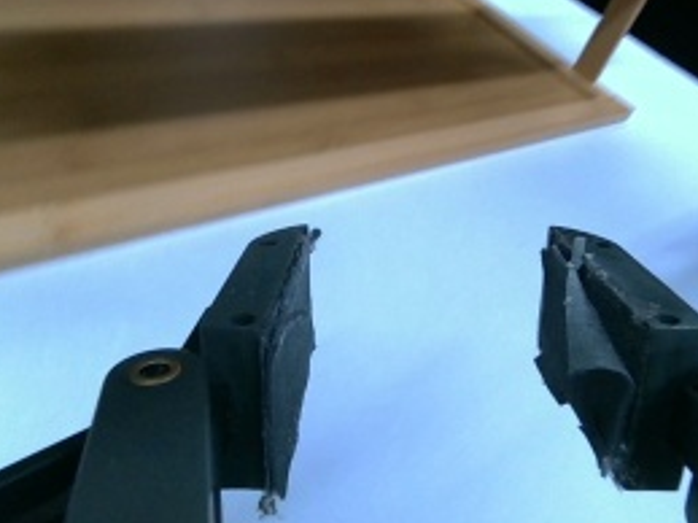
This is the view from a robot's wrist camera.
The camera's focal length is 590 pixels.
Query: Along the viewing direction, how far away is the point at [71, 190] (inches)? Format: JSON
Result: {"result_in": 9.4}
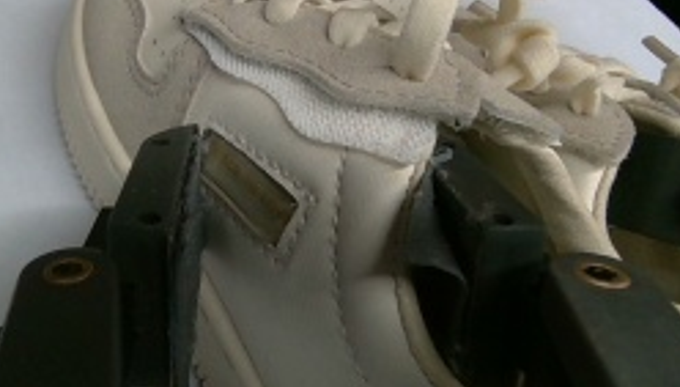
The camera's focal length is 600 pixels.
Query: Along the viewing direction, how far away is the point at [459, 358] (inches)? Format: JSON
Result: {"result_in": 3.2}
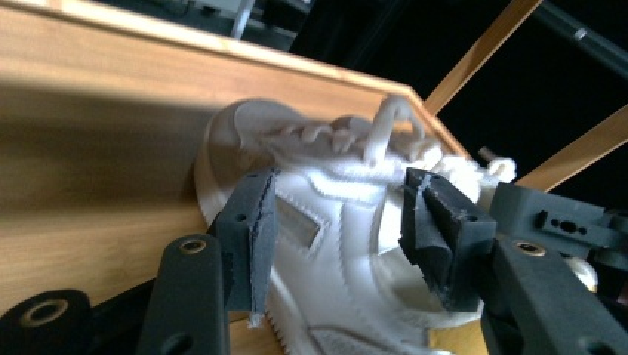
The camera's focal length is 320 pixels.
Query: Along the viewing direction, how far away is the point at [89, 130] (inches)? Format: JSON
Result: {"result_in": 5.6}
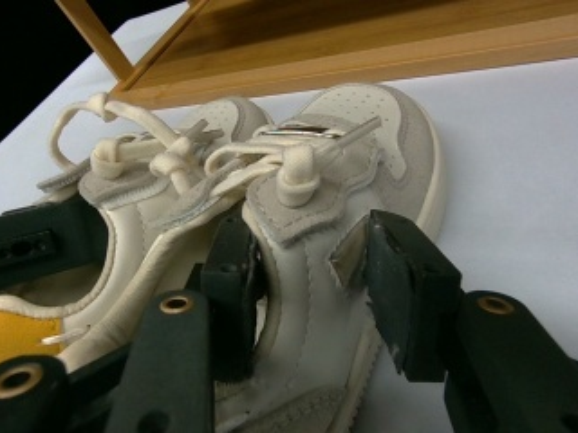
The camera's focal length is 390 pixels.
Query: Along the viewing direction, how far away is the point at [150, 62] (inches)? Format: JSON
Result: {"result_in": 14.5}
